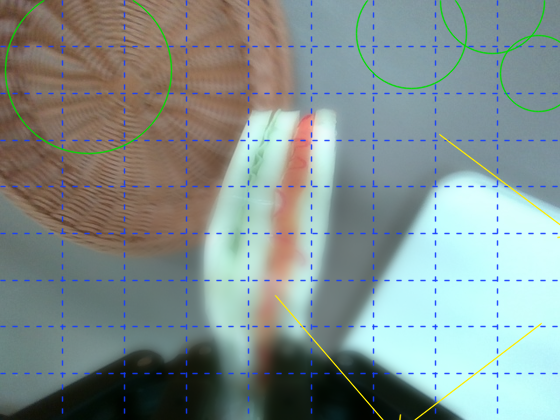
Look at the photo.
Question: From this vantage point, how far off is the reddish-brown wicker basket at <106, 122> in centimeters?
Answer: 31.9 cm

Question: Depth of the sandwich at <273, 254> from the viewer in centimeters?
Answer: 14.0 cm

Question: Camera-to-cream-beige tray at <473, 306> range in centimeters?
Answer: 35.3 cm

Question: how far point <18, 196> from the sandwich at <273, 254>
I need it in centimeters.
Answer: 28.8 cm

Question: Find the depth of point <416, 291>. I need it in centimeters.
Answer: 35.4 cm

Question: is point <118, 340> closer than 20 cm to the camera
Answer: nope

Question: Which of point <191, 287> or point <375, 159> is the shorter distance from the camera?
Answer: point <375, 159>

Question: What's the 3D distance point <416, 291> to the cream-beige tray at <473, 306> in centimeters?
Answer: 6.1 cm

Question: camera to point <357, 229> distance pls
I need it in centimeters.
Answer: 34.1 cm

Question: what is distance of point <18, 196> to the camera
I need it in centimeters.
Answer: 30.4 cm

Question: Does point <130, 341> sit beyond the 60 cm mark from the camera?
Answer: nope

